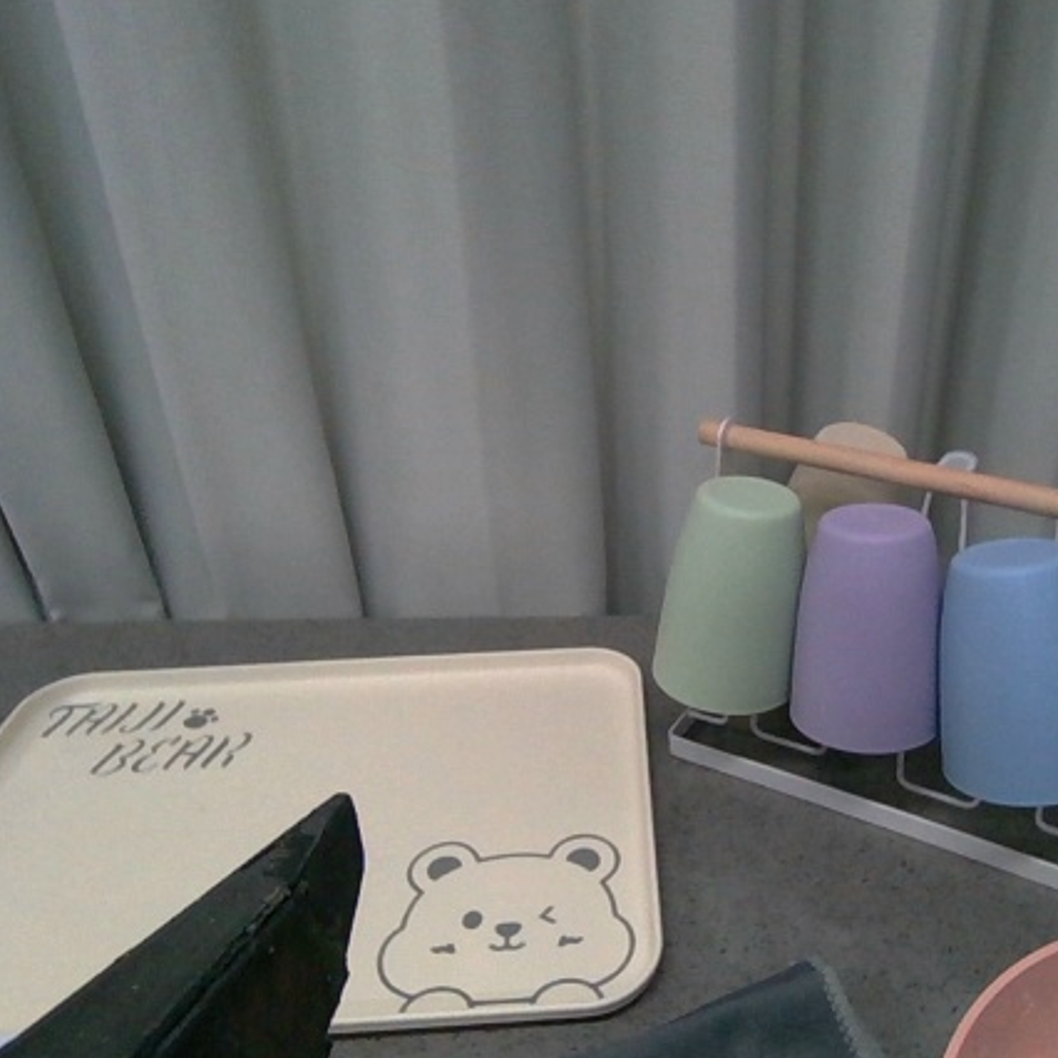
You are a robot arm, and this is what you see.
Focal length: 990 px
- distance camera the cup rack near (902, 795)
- 514 millimetres
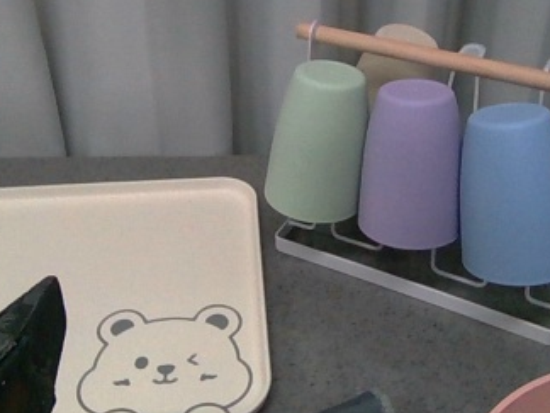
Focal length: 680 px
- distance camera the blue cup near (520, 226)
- 424 millimetres
